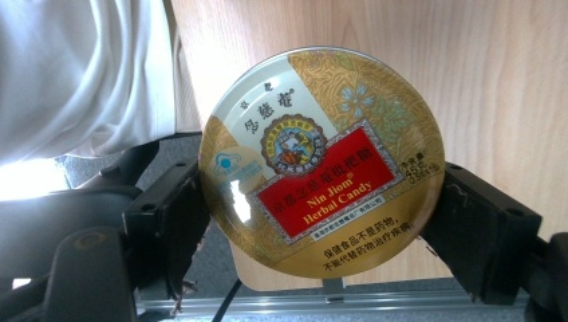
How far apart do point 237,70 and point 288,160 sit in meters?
0.168

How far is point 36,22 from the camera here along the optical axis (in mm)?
198

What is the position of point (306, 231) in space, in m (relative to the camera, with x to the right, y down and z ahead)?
(0.006, 0.020, 0.084)

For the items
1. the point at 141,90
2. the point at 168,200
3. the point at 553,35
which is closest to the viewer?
the point at 168,200

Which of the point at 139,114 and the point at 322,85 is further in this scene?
the point at 139,114

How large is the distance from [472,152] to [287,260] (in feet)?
0.733

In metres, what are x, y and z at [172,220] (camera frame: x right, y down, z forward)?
(-0.027, 0.015, 0.070)

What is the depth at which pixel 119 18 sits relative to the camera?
0.230 metres

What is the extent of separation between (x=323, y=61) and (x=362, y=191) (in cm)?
3.6

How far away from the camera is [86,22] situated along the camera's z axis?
216 millimetres

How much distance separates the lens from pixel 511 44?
0.211 metres

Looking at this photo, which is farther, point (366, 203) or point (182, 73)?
point (182, 73)

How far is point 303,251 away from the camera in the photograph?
8.5 cm

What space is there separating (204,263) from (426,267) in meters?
0.957

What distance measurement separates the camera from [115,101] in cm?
26.5

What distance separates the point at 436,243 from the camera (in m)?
0.088

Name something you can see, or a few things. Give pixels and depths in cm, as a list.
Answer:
- person (81,66): 22.7 cm
- tin (322,161): 7.8 cm

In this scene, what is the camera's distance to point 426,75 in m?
0.221
